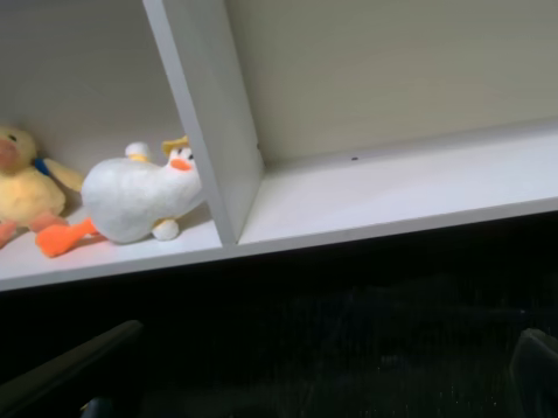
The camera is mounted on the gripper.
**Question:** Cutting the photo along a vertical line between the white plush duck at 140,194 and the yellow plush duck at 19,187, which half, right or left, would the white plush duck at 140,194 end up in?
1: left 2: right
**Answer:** 2: right

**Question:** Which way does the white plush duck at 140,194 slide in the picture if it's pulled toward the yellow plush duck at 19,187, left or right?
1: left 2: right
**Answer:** 1: left

